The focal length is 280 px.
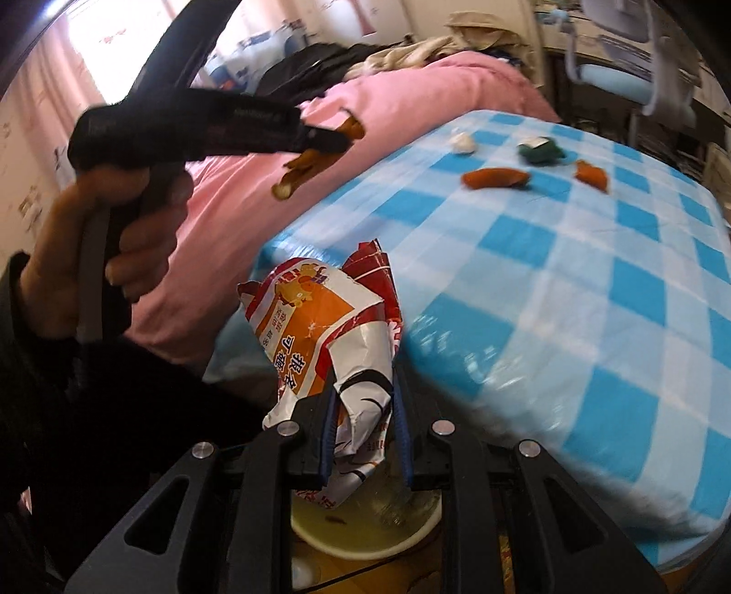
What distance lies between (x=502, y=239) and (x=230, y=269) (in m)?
0.275

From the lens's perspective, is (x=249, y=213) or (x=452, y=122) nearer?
(x=249, y=213)

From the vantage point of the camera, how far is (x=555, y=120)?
0.564m

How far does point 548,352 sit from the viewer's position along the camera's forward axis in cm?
13.6

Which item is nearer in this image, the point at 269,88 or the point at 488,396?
the point at 488,396

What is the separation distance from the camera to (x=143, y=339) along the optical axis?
0.252 m

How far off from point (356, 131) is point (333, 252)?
0.106m

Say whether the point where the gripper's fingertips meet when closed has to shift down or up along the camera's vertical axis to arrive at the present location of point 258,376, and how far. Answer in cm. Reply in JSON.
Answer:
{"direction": "down", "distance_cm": 5.3}

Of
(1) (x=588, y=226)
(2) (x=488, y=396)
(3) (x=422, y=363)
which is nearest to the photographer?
(2) (x=488, y=396)

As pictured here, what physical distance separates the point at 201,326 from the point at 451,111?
21.07 inches

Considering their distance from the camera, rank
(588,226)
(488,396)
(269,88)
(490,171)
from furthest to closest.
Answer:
(269,88), (490,171), (588,226), (488,396)

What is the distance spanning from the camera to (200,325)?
288mm

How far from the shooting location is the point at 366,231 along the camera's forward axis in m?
0.252

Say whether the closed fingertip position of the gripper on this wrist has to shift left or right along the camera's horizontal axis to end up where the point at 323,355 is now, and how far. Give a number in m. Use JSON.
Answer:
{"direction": "left", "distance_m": 0.020}

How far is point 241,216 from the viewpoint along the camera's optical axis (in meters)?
0.288

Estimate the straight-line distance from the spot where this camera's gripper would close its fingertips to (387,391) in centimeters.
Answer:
2.4

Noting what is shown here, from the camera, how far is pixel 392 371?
11.4 centimetres

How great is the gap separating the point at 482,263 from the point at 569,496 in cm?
17.3

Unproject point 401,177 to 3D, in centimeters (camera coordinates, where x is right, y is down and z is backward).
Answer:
(4.3, -15.4, -30.6)

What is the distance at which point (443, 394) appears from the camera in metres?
0.151

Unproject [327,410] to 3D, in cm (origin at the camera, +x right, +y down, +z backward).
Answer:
(-1.2, 3.4, -8.7)

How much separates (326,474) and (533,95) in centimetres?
95.2

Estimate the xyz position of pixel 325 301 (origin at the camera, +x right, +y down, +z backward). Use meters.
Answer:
(-0.020, -0.003, -0.138)

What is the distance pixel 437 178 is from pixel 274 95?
3.088ft

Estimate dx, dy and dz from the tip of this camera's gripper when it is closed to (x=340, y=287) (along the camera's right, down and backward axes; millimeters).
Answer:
(-14, -47, -13)

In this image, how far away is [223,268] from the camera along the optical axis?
28.4 centimetres
